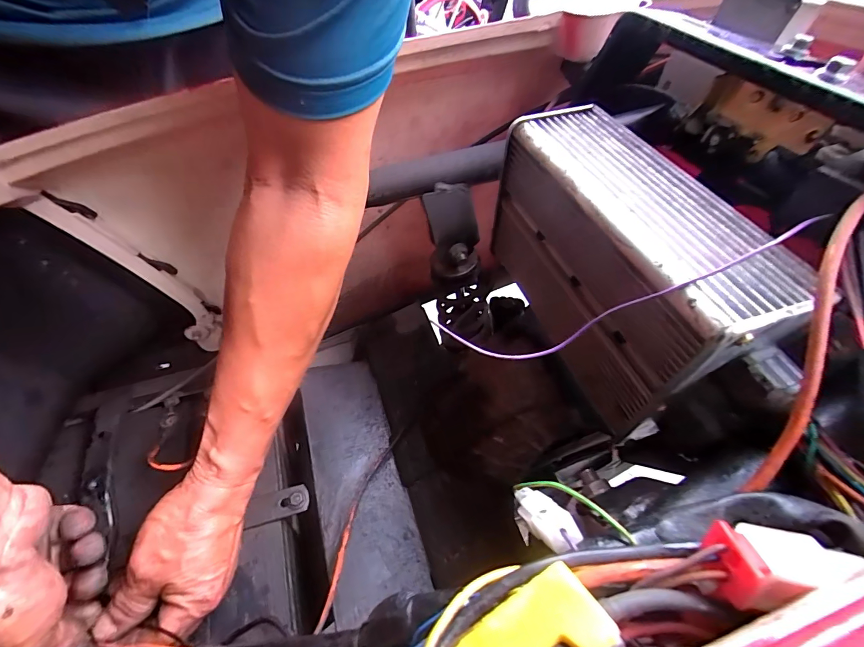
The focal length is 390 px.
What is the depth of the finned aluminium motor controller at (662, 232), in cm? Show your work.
Endpoints: (522, 117), (694, 382)
Real size ≈ 17.9 cm
Size in the image = √((694 - 522)² + (382 - 117)²) = 316 px
Distance = focal length × real size / size in the image = 390 × 17.9 / 316 = 22.1 cm
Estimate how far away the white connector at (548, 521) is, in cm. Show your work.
Endpoints: (514, 493), (577, 546)
Real size ≈ 3.1 cm
Size in the image = √((577 - 514)² + (546 - 493)²) = 82 px
Distance = focal length × real size / size in the image = 390 × 3.1 / 82 = 14.7 cm
